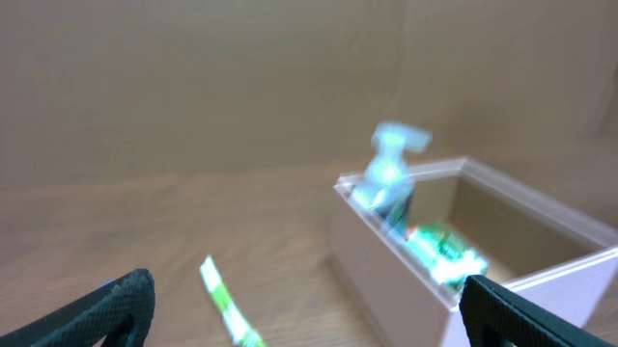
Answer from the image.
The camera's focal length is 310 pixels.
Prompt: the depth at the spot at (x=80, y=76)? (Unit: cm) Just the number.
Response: 48.0

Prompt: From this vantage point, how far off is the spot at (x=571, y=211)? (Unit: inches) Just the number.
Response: 19.1

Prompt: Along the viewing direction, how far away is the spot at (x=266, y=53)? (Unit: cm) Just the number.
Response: 54.0

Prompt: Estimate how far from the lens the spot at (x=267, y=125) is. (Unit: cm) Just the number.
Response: 59.8

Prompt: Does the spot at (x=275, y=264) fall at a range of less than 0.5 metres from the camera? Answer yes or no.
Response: yes

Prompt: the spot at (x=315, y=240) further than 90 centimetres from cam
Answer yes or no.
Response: no

